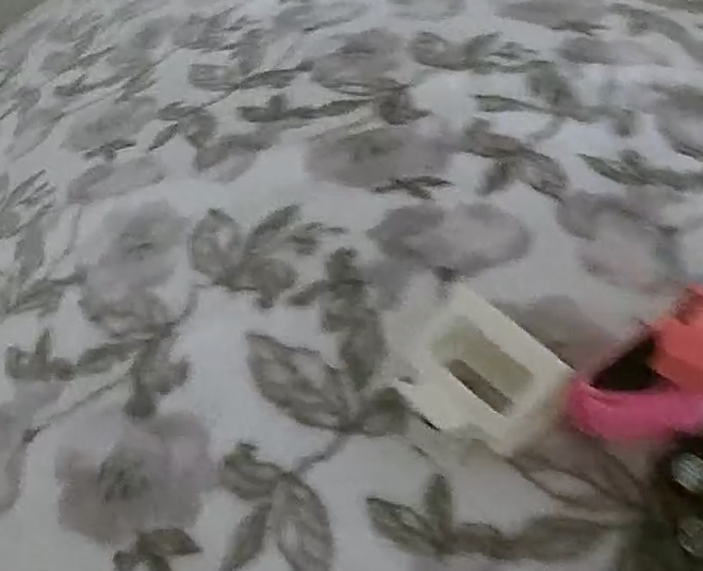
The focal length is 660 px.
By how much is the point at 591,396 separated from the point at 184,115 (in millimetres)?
311

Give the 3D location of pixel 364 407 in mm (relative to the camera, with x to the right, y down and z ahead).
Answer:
(5, 45, 239)

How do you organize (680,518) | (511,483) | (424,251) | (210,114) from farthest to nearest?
(210,114) → (424,251) → (511,483) → (680,518)

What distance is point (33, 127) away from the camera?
0.455 metres

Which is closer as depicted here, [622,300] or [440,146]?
[622,300]

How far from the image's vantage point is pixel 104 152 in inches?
15.62

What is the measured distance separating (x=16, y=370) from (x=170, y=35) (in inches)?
12.26

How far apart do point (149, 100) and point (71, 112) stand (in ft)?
0.246

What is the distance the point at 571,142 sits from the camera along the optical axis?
12.38 inches

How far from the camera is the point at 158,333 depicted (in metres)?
0.284

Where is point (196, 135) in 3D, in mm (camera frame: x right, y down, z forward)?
(-96, -91, 382)

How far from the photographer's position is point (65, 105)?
0.462 meters

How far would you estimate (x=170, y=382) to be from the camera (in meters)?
0.265

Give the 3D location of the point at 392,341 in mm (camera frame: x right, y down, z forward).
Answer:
(16, 22, 256)

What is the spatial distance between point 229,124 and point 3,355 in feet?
0.590

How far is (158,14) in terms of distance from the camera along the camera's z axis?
53.8 cm

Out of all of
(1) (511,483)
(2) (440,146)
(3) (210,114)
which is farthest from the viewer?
(3) (210,114)

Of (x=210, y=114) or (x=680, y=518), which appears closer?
(x=680, y=518)

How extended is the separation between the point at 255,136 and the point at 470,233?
0.149 metres

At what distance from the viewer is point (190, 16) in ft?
1.684

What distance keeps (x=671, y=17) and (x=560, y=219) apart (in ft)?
0.769

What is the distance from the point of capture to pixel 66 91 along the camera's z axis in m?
0.479

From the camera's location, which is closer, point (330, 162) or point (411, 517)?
point (411, 517)
